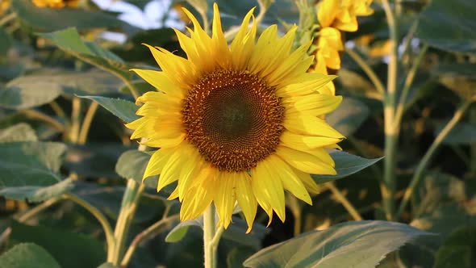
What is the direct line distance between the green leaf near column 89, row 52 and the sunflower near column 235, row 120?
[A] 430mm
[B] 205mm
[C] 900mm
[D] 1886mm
B
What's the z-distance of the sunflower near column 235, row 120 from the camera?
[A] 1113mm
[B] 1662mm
A
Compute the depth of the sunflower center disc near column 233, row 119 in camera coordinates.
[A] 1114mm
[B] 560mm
A
